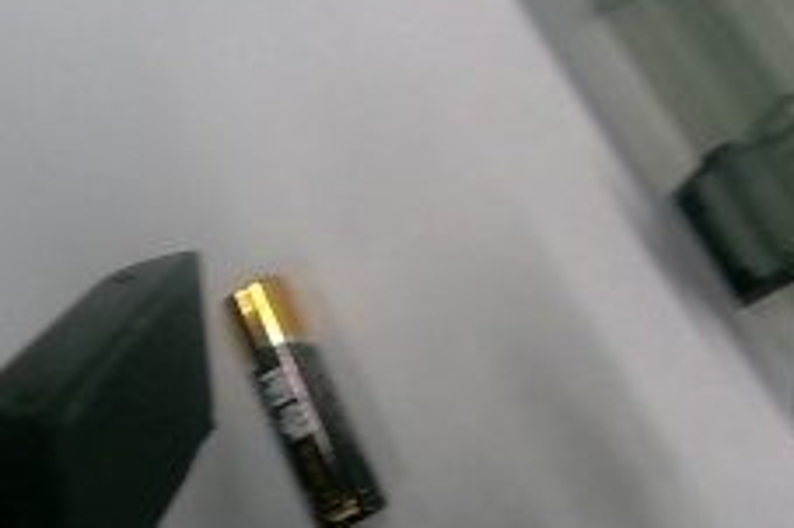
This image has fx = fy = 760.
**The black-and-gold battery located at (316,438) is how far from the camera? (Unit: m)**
Looks like 0.141 metres.

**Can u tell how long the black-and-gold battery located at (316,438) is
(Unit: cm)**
5.0 centimetres.

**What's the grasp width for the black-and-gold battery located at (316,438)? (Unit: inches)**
Around 0.5 inches, I'd say.

